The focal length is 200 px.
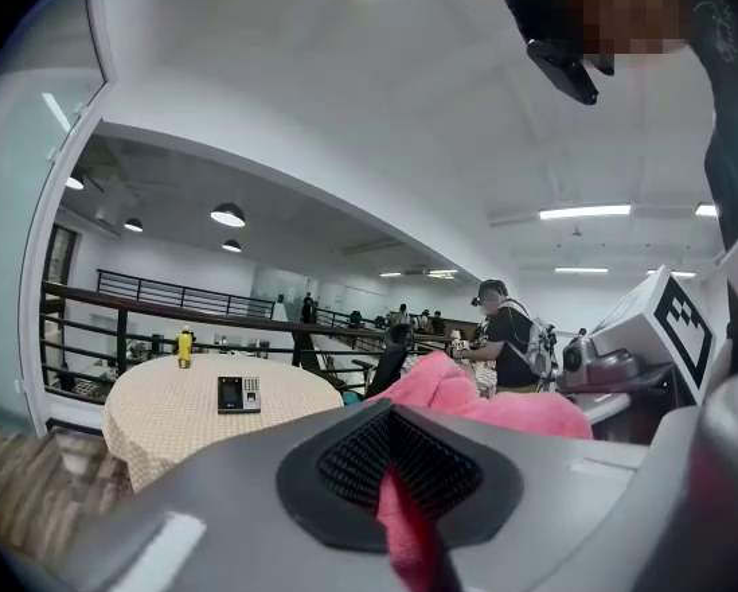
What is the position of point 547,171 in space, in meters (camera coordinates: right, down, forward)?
(2.988, -2.193, 2.391)

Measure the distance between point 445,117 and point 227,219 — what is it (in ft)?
12.037

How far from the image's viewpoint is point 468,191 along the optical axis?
3.685m

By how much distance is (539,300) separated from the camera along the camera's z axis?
5350mm

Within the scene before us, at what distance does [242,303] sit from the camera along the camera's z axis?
714.3cm

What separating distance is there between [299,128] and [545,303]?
7.586 metres

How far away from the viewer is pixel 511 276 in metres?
5.611

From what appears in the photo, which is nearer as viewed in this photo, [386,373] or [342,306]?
[386,373]

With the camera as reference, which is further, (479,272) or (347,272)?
(347,272)

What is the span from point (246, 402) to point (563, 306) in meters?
7.782

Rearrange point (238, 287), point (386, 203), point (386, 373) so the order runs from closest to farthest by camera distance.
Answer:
1. point (386, 373)
2. point (386, 203)
3. point (238, 287)

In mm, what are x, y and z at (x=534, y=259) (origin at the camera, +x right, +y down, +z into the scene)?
(5262, -1246, 5241)

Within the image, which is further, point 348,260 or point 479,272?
point 348,260

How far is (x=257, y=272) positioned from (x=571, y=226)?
1006.1 cm

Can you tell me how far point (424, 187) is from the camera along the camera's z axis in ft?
9.343

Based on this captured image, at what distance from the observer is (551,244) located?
4160 mm

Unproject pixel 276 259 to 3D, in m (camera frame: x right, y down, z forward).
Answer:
(-3.472, -1.386, 7.284)

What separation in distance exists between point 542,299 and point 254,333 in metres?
10.690

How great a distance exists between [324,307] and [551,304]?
8.653m

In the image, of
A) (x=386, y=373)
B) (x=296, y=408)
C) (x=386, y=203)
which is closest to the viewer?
(x=296, y=408)

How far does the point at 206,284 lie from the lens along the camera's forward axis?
614.8 cm

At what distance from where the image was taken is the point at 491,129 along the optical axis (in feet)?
7.135

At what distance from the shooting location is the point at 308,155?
1.757 meters
